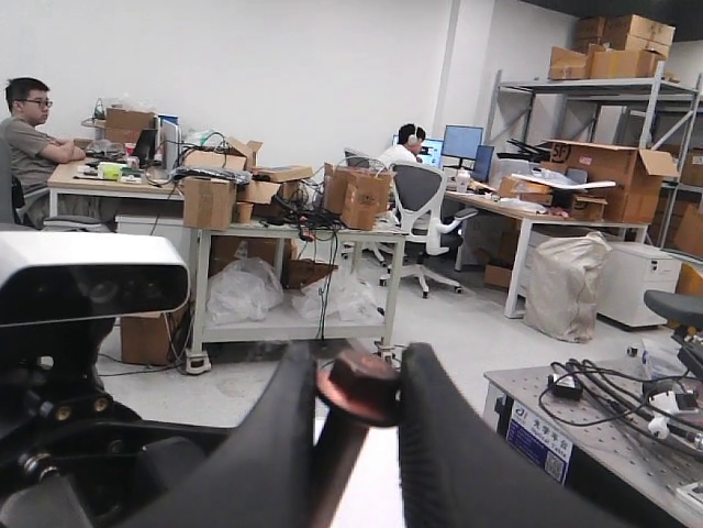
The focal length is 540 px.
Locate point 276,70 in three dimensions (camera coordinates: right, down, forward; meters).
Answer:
(-0.618, -1.292, 4.113)

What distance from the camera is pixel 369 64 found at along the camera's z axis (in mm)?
4471

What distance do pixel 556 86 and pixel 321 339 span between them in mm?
3147

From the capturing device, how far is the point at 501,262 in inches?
167.71

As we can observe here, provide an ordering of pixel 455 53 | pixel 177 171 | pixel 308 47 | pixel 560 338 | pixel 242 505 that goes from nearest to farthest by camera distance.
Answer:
pixel 242 505, pixel 177 171, pixel 560 338, pixel 308 47, pixel 455 53

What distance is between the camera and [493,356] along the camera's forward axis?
297.9 cm

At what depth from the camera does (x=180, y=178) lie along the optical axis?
2351 millimetres

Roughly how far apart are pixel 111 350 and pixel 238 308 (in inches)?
25.12

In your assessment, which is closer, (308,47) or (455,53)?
(308,47)

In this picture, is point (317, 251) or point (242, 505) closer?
point (242, 505)

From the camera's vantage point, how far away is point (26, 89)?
3.138 meters

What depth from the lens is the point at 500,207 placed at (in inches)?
144.03

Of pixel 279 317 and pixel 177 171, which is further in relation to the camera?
pixel 279 317

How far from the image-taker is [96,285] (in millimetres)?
171

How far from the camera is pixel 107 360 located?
2506 millimetres

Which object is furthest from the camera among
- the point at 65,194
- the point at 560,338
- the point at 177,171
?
the point at 560,338

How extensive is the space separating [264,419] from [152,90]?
405.9 centimetres

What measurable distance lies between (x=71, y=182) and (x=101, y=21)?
56.77 inches

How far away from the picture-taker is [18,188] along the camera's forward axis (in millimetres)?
2876

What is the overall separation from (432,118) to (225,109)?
188.2 cm

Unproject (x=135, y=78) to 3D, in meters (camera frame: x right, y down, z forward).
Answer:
(-1.507, -1.097, 3.675)

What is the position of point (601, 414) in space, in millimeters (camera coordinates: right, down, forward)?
(357, 255, 790)

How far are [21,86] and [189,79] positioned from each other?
1.060 meters
